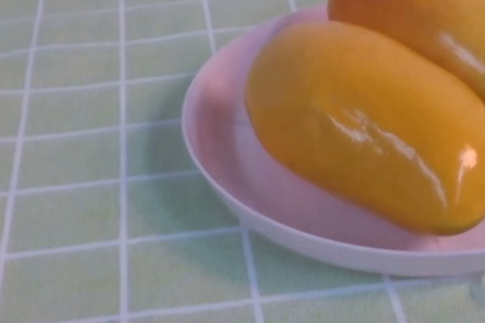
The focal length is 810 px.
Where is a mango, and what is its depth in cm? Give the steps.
Position in the image: (381, 123)
Edge pixels: (343, 197), (415, 53)
Size in the image = sqrt((415 - 343)^2 + (197 - 53)^2) = 161 px
Real size: about 6.1 cm
Depth = focal length * real size / size in the image = 810 * 6.1 / 161 = 30.7 cm
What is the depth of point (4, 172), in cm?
36.7
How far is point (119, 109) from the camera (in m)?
0.397
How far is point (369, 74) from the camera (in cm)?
29.2
